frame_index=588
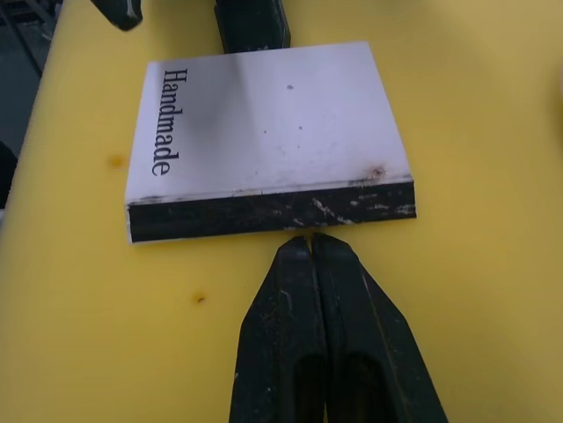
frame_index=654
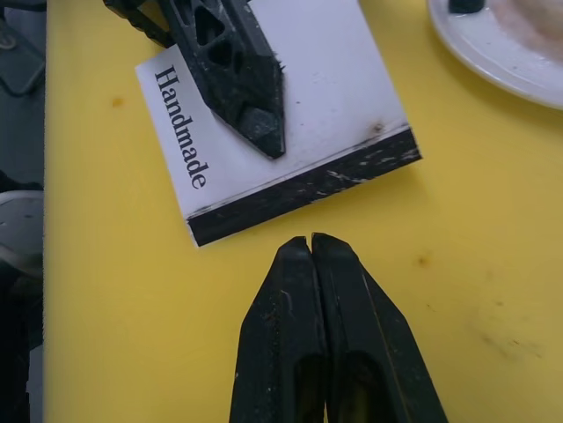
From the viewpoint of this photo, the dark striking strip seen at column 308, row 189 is 11.5 centimeters away.
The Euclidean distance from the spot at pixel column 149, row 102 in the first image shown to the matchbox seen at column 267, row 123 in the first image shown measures 4.2 centimeters.
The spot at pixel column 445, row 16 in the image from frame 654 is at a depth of 14.6 centimeters.
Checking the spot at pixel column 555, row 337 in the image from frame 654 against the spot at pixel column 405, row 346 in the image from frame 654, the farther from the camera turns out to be the spot at pixel column 555, row 337 in the image from frame 654.
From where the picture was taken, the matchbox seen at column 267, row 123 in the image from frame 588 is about 10.8 centimeters away.
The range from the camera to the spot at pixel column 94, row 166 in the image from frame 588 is 11.9 centimeters.
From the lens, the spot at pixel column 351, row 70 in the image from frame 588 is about 12.2 centimeters away.
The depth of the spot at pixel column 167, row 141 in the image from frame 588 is 10.7 centimeters.
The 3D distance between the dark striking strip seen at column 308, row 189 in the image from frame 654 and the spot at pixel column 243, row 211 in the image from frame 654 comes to 2.4 centimeters.
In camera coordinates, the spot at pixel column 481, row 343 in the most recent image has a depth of 9.9 centimeters.
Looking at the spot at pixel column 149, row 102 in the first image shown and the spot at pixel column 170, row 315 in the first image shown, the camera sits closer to the spot at pixel column 170, row 315 in the first image shown.
